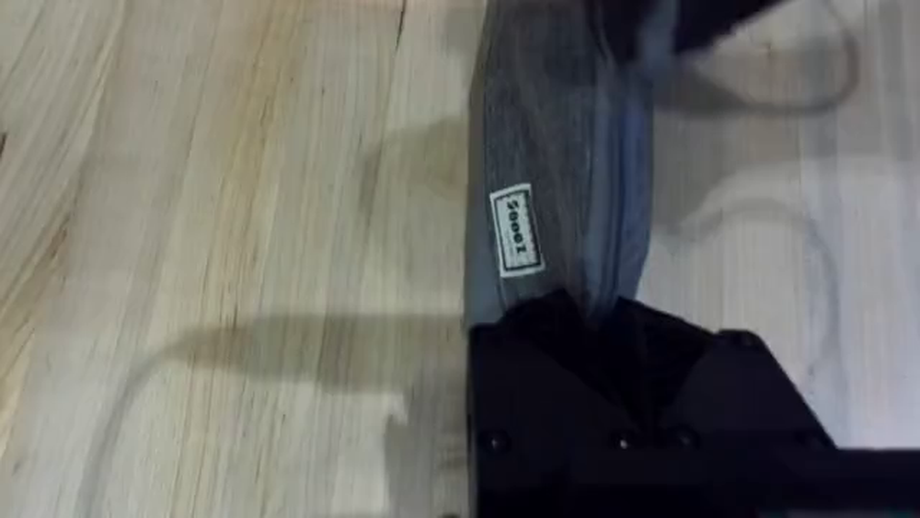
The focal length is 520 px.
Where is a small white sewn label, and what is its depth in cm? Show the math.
Pixel: (522, 264)
Endpoints: (508, 189), (523, 275)
Size in pixels = √((523 − 508)² + (275 − 189)²) = 87 px
Actual size ≈ 3.6 cm
Distance = focal length × actual size ÷ size in pixels = 520 × 3.6 ÷ 87 = 21.5 cm
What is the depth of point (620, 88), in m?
0.19
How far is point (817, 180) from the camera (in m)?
0.29
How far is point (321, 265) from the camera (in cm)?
24.9
